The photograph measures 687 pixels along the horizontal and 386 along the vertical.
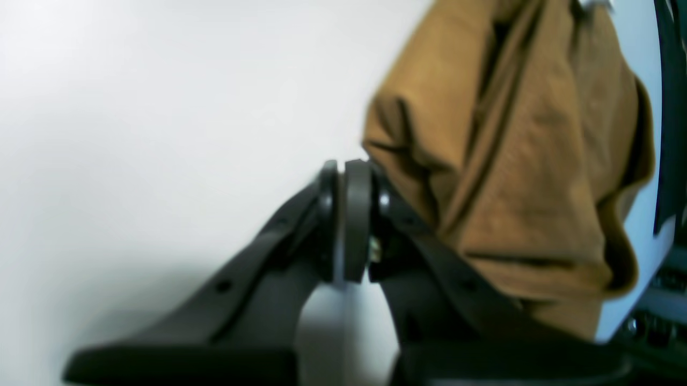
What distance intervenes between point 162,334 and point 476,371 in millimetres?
50

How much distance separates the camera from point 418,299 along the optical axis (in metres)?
0.07

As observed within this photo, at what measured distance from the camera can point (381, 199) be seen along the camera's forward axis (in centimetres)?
9.5

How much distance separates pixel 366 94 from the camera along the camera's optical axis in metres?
0.13

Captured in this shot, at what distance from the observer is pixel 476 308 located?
5.7 cm

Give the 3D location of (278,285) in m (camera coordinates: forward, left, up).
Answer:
(0.077, 0.019, -0.024)

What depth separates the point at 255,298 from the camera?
0.207 feet

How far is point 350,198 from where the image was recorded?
0.311ft

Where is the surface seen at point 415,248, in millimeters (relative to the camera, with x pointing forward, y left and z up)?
(77, -17, -14)

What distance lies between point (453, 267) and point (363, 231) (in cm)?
3.4

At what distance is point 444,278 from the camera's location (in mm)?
65

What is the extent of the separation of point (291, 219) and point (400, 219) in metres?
0.03

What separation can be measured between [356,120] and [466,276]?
8.1cm

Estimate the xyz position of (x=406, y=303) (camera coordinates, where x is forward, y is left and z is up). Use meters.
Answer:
(0.081, -0.016, -0.030)

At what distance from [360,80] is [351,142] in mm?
27

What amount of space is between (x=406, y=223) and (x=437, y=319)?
2.9cm

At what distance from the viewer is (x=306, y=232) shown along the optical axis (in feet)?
0.29

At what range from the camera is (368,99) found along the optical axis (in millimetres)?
126
